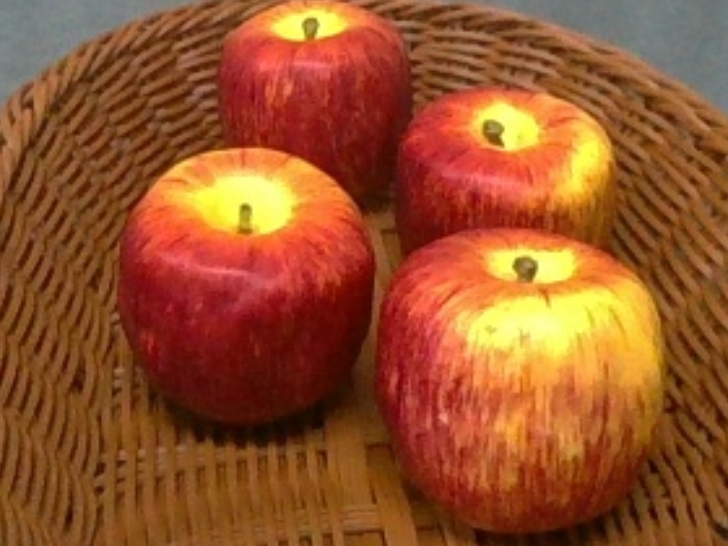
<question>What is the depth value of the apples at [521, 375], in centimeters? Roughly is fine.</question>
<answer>About 22cm.</answer>
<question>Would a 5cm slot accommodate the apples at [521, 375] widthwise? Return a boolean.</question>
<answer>False</answer>
